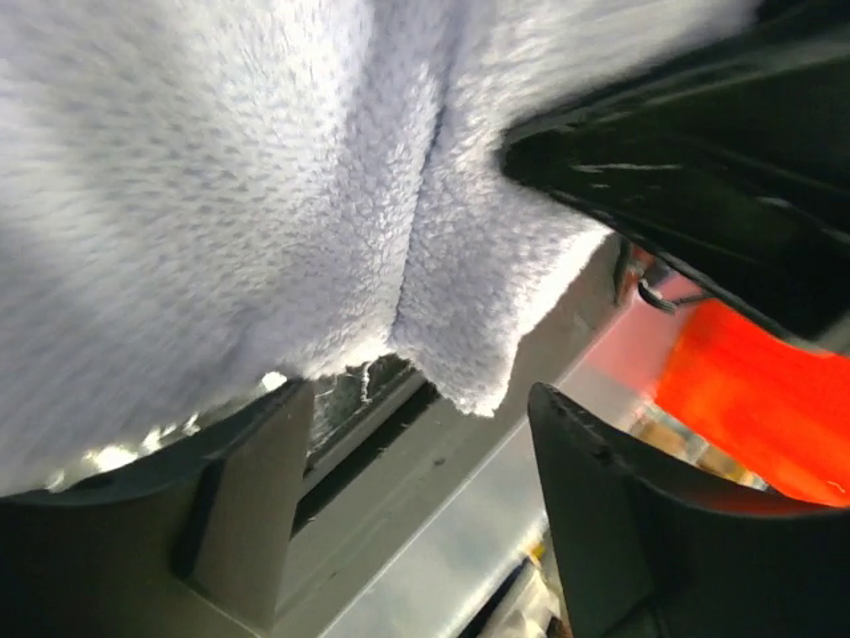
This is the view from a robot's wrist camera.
Tell me how much farther the gripper must advance to line up with the cloth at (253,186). 0.015 meters
Is the cloth rightward of where the gripper currently is? nope
